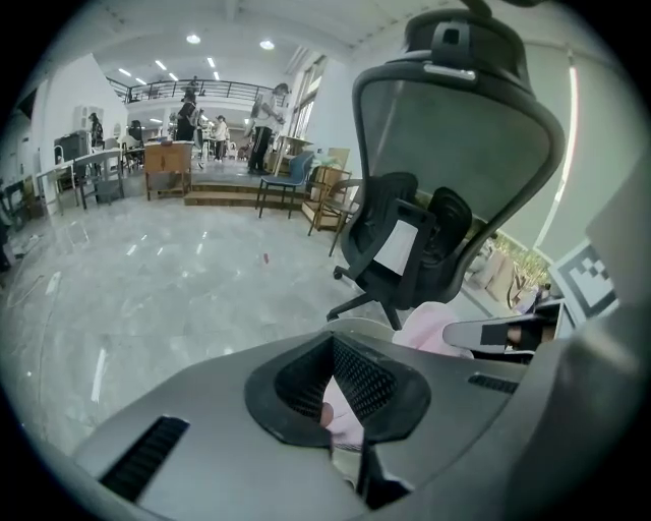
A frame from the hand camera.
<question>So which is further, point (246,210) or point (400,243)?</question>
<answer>point (246,210)</answer>
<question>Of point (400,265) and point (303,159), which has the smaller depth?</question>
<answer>point (400,265)</answer>
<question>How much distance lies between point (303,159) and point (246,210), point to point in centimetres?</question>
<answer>89.6 centimetres</answer>
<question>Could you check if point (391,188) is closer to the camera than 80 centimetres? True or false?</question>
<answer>true</answer>
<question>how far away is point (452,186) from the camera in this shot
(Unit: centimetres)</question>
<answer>31.2 centimetres</answer>
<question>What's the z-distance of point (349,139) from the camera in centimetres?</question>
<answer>174.6 centimetres</answer>
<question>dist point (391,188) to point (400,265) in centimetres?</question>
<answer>23.9 centimetres</answer>
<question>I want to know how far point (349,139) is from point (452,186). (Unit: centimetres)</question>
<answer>201.4 centimetres</answer>
